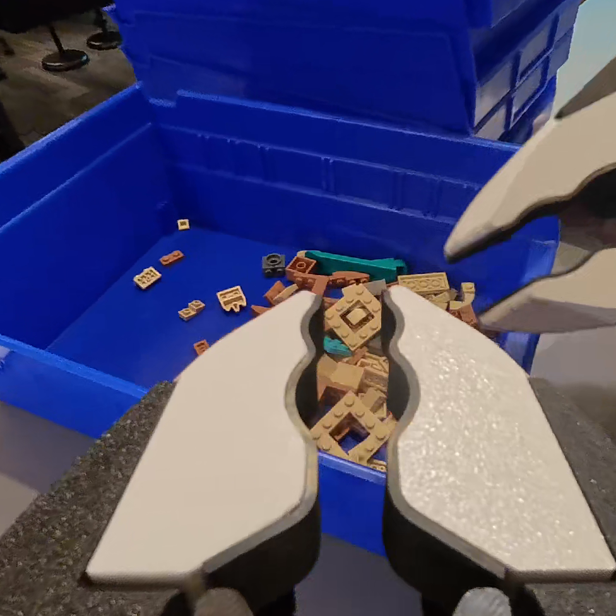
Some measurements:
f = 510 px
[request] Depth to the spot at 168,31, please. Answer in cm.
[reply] 38.2 centimetres.
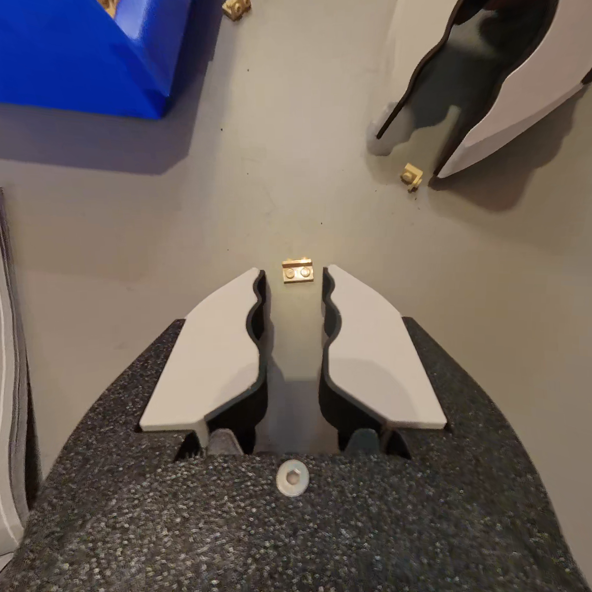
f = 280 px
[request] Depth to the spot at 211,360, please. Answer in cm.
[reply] 7.9 centimetres.
